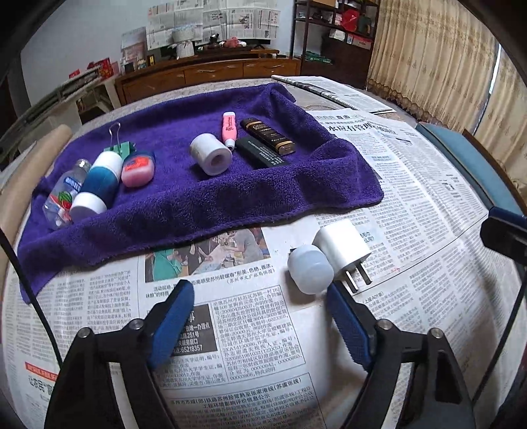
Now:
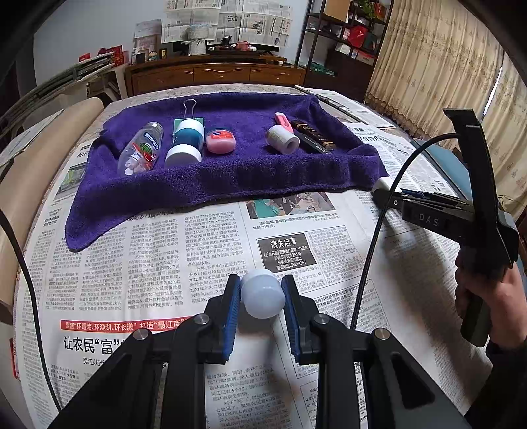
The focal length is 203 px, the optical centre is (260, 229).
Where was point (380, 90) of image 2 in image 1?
[382, 75]
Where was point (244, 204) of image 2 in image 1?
[144, 259]
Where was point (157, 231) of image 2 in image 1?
[71, 292]
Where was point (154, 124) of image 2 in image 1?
[82, 162]
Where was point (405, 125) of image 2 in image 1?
[411, 109]
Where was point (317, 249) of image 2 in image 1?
[225, 328]
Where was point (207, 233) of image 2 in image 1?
[103, 299]
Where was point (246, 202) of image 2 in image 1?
[146, 257]
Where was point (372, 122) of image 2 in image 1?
[363, 106]
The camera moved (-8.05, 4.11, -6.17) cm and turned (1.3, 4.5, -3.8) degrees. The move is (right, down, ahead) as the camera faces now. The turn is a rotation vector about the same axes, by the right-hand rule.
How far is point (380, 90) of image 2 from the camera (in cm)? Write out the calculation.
Match in image 1: (382, 75)
Lens distortion: too large to triangulate
Depth ~ 182.2 cm
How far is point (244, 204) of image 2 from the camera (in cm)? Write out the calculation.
Match in image 1: (144, 259)
Lens distortion: too large to triangulate
Depth ~ 18.2 cm
